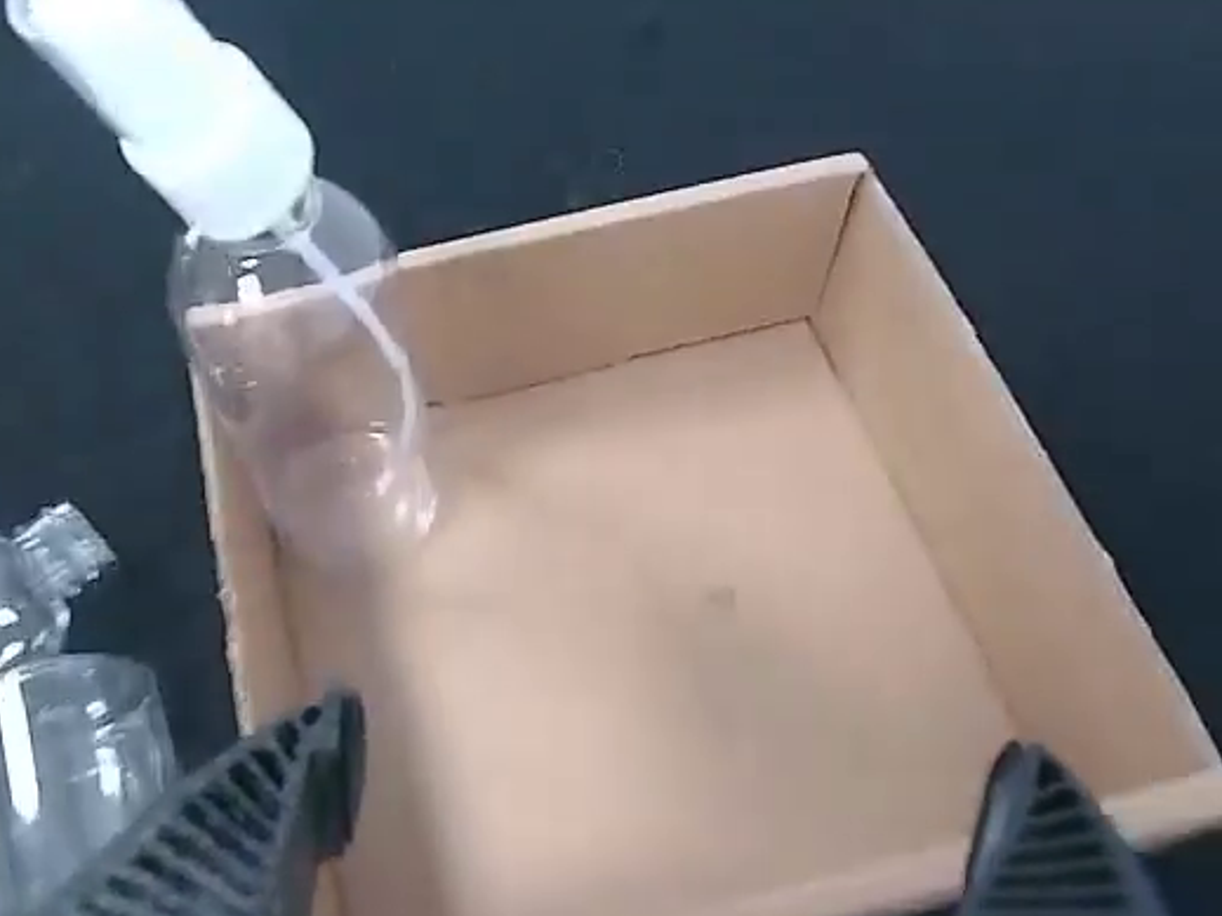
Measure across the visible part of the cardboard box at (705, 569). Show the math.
Real size ~ 15.9 cm
Endpoints: (238, 695), (1055, 476)
Apparent size = sqrt((1055 - 238)**2 + (695 - 476)**2) = 846 px
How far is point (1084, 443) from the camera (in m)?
0.252
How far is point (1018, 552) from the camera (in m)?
0.213
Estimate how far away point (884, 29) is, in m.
0.308
